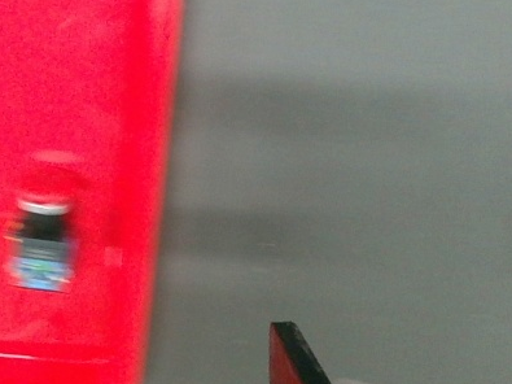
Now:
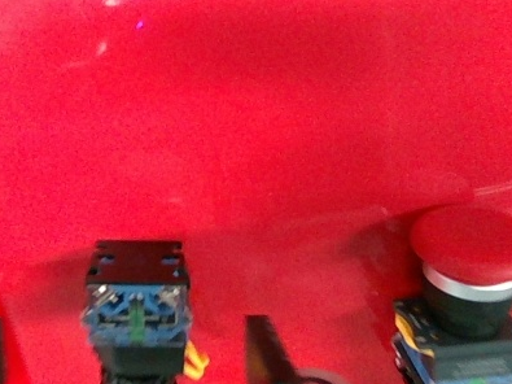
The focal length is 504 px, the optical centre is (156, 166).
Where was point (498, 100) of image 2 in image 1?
[82, 115]
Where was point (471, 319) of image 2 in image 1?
[35, 223]
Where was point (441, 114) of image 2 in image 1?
[52, 115]
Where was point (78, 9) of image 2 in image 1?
out of view
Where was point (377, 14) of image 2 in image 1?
[19, 53]
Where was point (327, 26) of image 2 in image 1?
out of view
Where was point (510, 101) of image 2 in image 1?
[88, 117]
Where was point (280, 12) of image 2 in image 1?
out of view
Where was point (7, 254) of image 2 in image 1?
out of view
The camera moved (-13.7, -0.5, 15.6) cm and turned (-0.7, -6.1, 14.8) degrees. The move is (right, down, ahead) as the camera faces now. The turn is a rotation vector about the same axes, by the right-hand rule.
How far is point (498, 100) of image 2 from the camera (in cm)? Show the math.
Same point in image 1: (82, 115)
Lens distortion: small
Corrected for the turn = (82, 115) rotated by (0.7, 6.1, -14.8) degrees = (124, 123)
Disparity in x = 124 - 498 = -374 px
Pixels from centre = 124 - 156 = -32 px
Depth = (focal length * move right - pixels from centre * move ahead) / disparity = (504 * (-13.7) - (-32) * 15.6) / (-374) = (-6904.8 - (-499.2)) / (-374) = -6405.6 / (-374) = 17.1 cm
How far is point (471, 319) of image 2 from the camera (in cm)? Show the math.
Same point in image 1: (35, 223)
Lens distortion: small
Corrected for the turn = (35, 223) rotated by (0.7, 6.1, -14.8) degrees = (107, 238)
Disparity in x = 107 - 471 = -364 px
Pixels from centre = 107 - 156 = -49 px
Depth = (focal length * move right - pixels from centre * move ahead) / disparity = (504 * (-13.7) - (-49) * 15.6) / (-364) = (-6904.8 - (-764.4)) / (-364) = -6140.4 / (-364) = 16.9 cm
